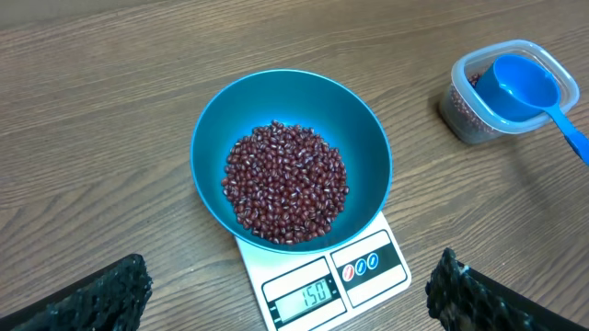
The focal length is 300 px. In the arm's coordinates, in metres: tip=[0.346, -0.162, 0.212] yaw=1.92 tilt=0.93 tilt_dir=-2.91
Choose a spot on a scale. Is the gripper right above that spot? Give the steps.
Scale: pixel (369, 265)
Spot straight below the gripper: (260, 298)
Error right in the image ≈ 0.107 m
Error up in the image ≈ 0.032 m
Image right, in the arm's axes = (cos(yaw), sin(yaw)) = (cos(1.92), sin(1.92)) = (-0.342, 0.940)
Image up, in the arm's axes = (-sin(yaw), cos(yaw)) = (-0.940, -0.342)
Move = error right · image right + error up · image up = 0.107 · (-0.342, 0.940) + 0.032 · (-0.940, -0.342) = (-0.067, 0.090) m
Target = tip + move = (0.346, -0.162) + (-0.067, 0.090) = (0.279, -0.072) m
Distance to move = √((-0.067)² + 0.090²) = 0.112 m
Lined up (within 0.02 m)? 0.112 ≥ 0.02, so no
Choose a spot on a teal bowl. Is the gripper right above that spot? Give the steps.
Teal bowl: pixel (363, 129)
Spot straight below the gripper: (260, 298)
Error right in the image ≈ 0.085 m
Error up in the image ≈ 0.147 m
Image right, in the arm's axes = (cos(yaw), sin(yaw)) = (cos(1.92), sin(1.92)) = (-0.342, 0.940)
Image up, in the arm's axes = (-sin(yaw), cos(yaw)) = (-0.940, -0.342)
Move = error right · image right + error up · image up = 0.085 · (-0.342, 0.940) + 0.147 · (-0.940, -0.342) = (-0.167, 0.030) m
Target = tip + move = (0.346, -0.162) + (-0.167, 0.030) = (0.179, -0.132) m
Distance to move = √((-0.167)² + 0.030²) = 0.170 m
Lined up (within 0.02 m)? 0.170 ≥ 0.02, so no
